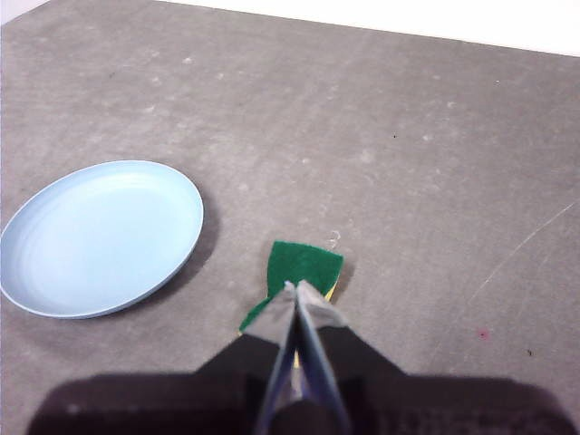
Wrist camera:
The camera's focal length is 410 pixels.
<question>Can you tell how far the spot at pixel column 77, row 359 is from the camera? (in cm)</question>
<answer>34.7</answer>
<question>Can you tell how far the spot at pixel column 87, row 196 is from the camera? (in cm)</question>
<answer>46.5</answer>
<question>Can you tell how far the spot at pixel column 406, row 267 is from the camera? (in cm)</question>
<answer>39.4</answer>
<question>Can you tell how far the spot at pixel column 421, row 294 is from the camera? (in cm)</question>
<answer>37.4</answer>
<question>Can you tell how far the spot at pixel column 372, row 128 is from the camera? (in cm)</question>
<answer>54.0</answer>
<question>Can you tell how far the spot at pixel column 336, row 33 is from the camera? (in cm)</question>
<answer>72.3</answer>
